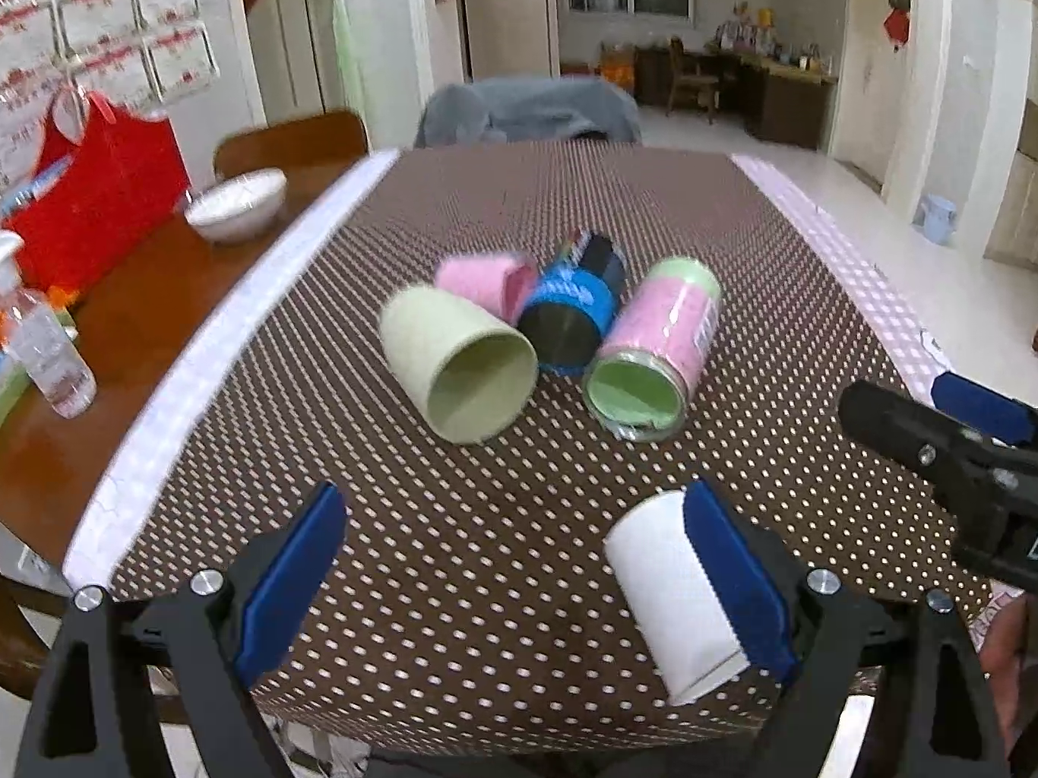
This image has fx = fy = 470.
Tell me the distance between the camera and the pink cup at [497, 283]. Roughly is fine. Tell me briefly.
Estimated at 13 inches.
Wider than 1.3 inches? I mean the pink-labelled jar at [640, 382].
Yes
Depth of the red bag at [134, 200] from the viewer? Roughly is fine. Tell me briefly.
25 inches, roughly.
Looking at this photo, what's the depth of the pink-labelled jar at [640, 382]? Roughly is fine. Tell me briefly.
Estimated at 11 inches.
